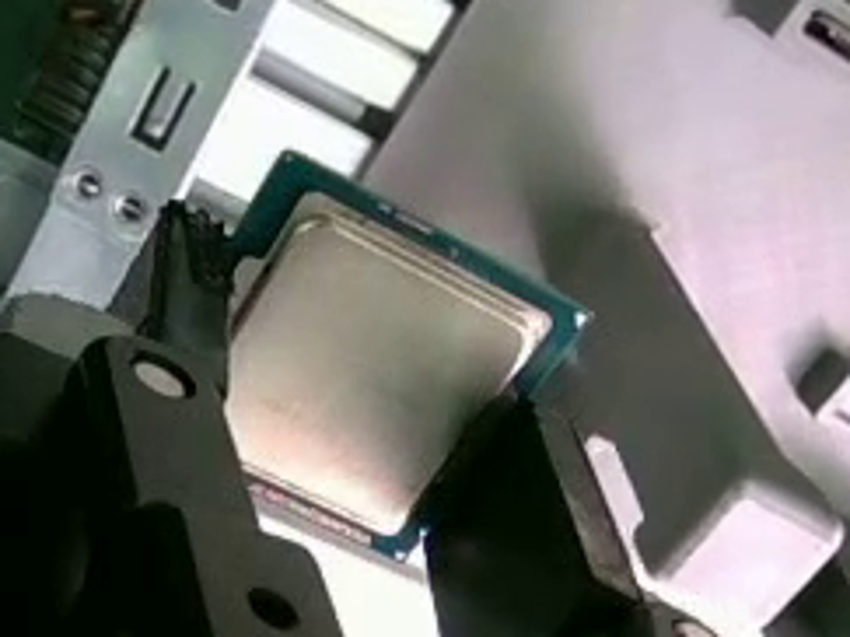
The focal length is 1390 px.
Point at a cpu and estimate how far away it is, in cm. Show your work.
Location: (365, 372)
Edge pixels: (293, 498), (436, 230)
Size in pixels = √((436 − 293)² + (498 − 230)²) = 304 px
Actual size ≈ 3.4 cm
Depth = focal length × actual size / size in pixels = 1390 × 3.4 / 304 = 15.5 cm
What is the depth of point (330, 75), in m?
0.361
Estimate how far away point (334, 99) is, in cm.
36.6
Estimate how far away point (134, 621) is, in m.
0.090
